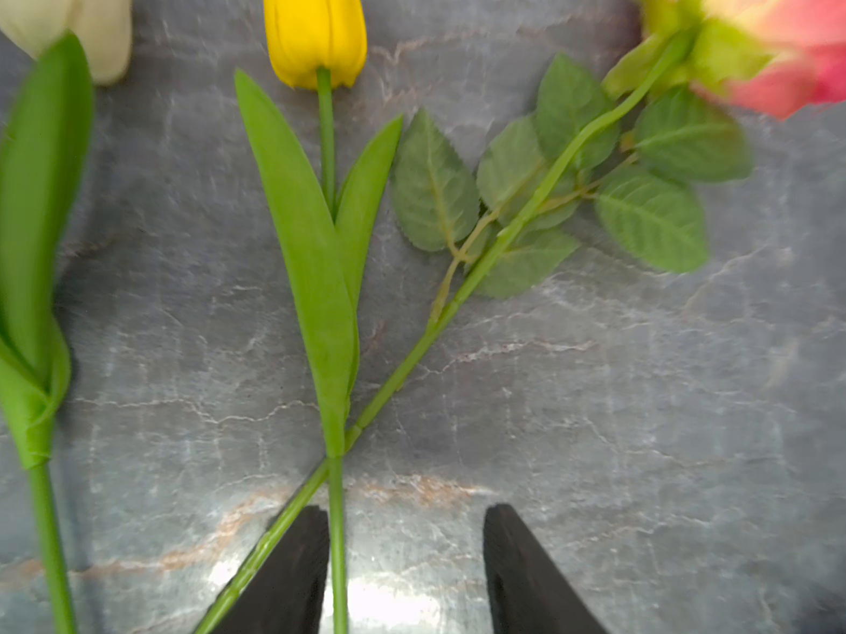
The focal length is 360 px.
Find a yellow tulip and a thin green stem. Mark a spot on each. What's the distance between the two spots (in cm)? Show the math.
Yellow tulip: at (315, 30), depth ≈ 11.1 cm
Thin green stem: at (56, 575), depth ≈ 11.9 cm
Difference across the image ≈ 18.4 cm
Depth difference = 11.9 − 11.1 = 0.8 cm
Distance = √(difference across the image² + depth difference²) = √(18.4² + 0.8²) = 18.4 cm
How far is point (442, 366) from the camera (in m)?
0.144
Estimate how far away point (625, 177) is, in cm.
13.8
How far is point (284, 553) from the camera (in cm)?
7.8
